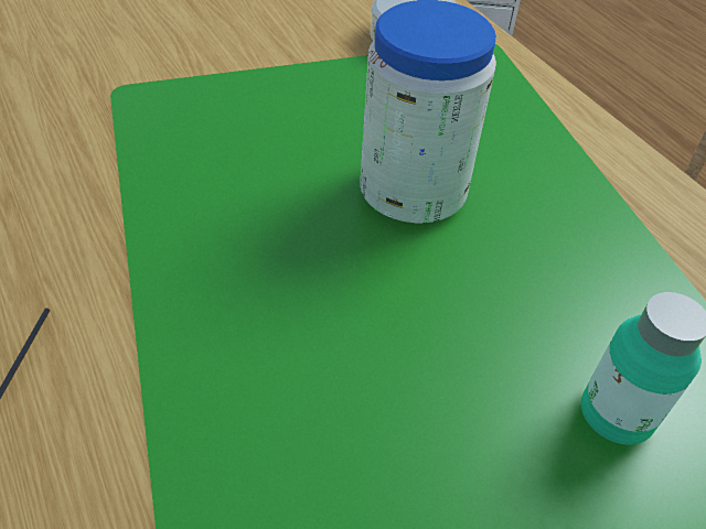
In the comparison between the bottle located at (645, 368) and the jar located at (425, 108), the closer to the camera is the bottle.
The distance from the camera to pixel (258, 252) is 47.6 cm.
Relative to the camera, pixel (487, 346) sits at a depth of 43.0 cm.
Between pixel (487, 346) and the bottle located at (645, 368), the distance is 10.7 cm.
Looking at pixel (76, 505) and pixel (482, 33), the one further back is pixel (482, 33).
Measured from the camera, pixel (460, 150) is 45.4 cm away.
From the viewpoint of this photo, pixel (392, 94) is 42.5 cm away.
